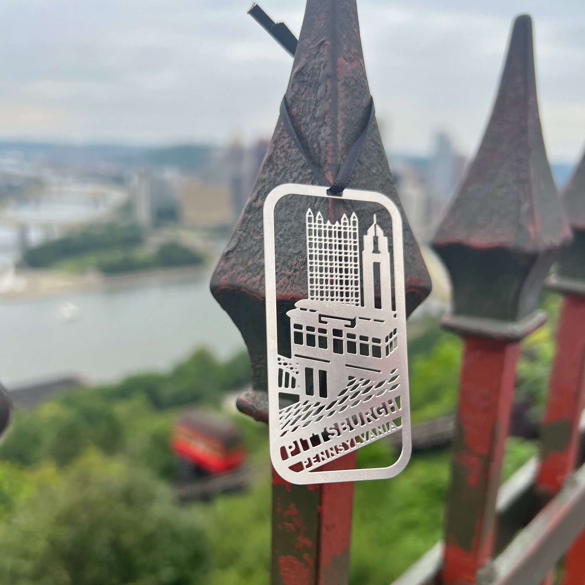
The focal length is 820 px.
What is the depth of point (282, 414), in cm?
22.8
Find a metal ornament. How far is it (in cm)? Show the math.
Pixel: (336, 332)
Edge pixels: (334, 196), (336, 479)
Apparent size = √((336 − 334)² + (479 − 196)²) = 283 px
Physical size ≈ 8.1 cm
Depth = focal length × physical size ÷ apparent size = 820 × 8.1 ÷ 283 = 23.5 cm
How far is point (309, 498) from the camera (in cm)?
25.6
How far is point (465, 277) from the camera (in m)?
0.36
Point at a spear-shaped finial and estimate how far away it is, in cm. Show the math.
Pixel: (505, 202)
Edge pixels: (494, 319), (526, 14)
Apparent size = √((526 − 494)² + (319 − 14)²) = 307 px
Physical size ≈ 12.8 cm
Depth = focal length × physical size ÷ apparent size = 820 × 12.8 ÷ 307 = 34.2 cm
